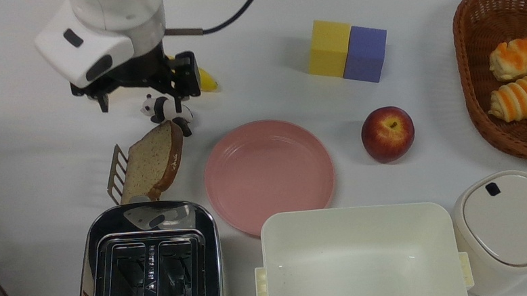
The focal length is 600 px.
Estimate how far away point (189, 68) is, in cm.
70.3
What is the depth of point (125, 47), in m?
0.591
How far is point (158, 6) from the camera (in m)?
0.588
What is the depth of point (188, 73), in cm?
70.4
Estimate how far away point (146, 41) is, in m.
0.606
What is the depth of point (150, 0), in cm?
56.8
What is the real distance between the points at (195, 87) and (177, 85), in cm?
2.9
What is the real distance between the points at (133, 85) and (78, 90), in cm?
6.6
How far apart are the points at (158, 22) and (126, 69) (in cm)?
7.3
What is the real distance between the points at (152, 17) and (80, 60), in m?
0.081
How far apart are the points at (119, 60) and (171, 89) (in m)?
0.128
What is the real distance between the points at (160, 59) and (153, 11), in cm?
9.7
